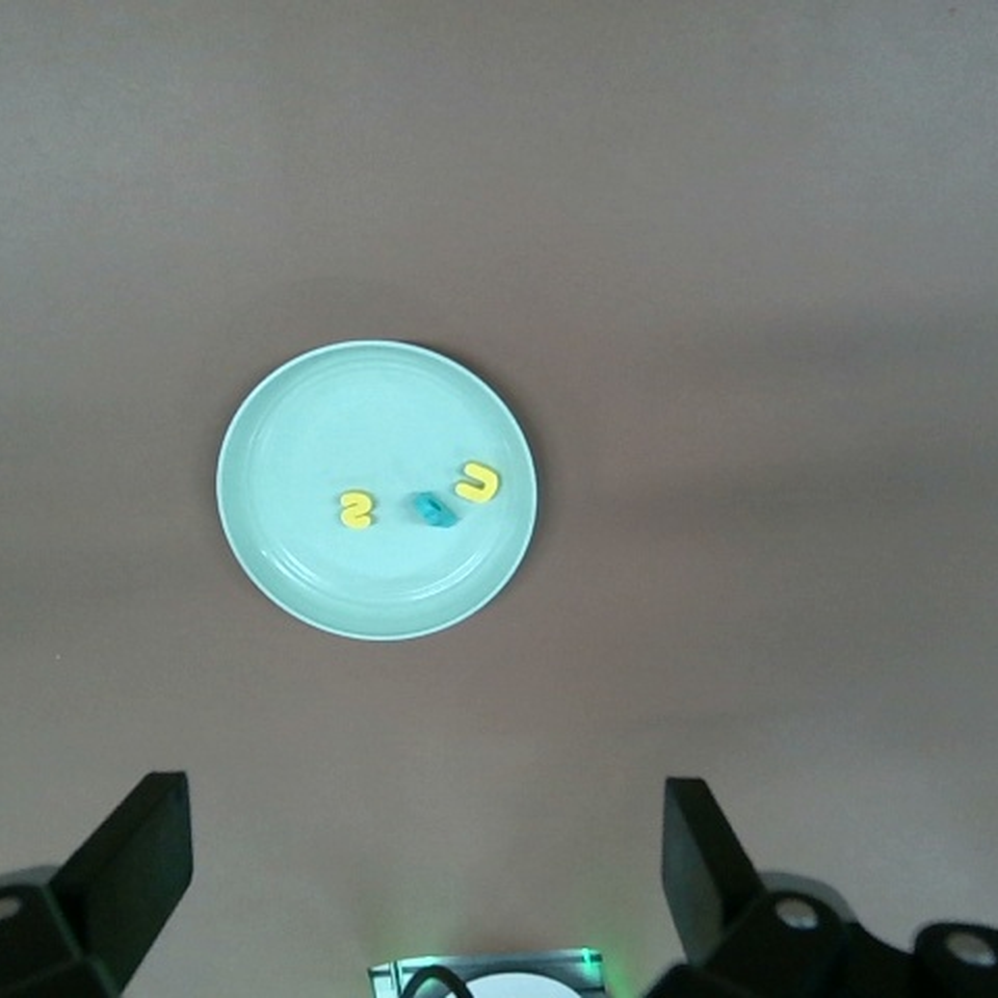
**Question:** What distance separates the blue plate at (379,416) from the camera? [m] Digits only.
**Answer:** 0.504

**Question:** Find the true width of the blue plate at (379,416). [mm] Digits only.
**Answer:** 196

